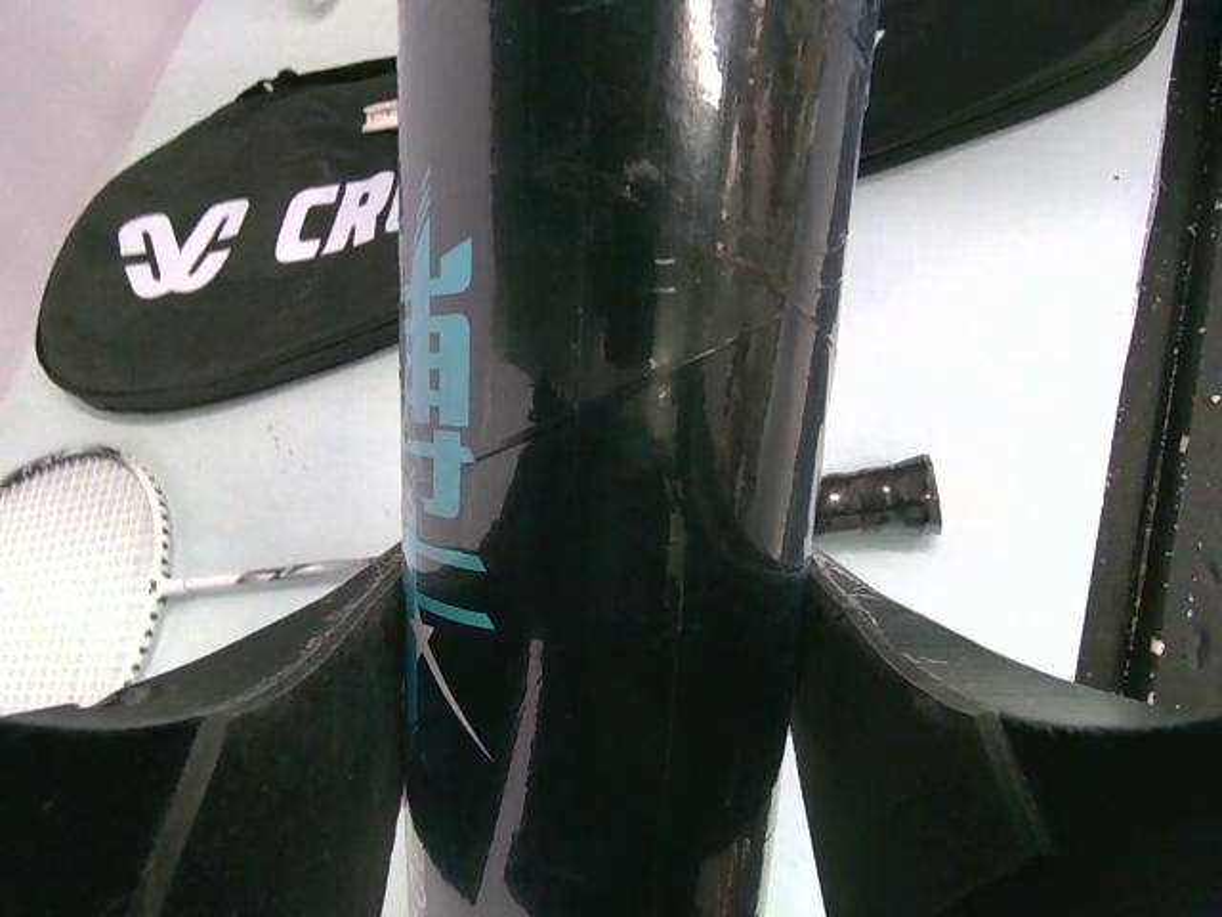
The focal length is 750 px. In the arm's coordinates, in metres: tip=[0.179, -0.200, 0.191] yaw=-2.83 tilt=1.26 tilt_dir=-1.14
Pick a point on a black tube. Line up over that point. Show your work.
Black tube: at (631, 172)
Going straight down, the gripper lands at: (608, 552)
Error right in the image ≈ 0.031 m
Error up in the image ≈ 0.026 m
Image right, in the arm's axes = (cos(yaw), sin(yaw)) = (cos(-2.83), sin(-2.83)) = (-0.952, -0.307)
Image up, in the arm's axes = (-sin(yaw), cos(yaw)) = (0.307, -0.952)
Move = error right × image right + error up × image up = 0.031 × (-0.952, -0.307) + 0.026 × (0.307, -0.952) = (-0.022, -0.034) m
Goal = tip + move = (0.179, -0.200) + (-0.022, -0.034) = (0.157, -0.234) m
Length of the move = √((-0.022)² + (-0.034)²) = 0.040 m
Lined up before moving (within 0.02 m)? 0.040 ≥ 0.02, so no
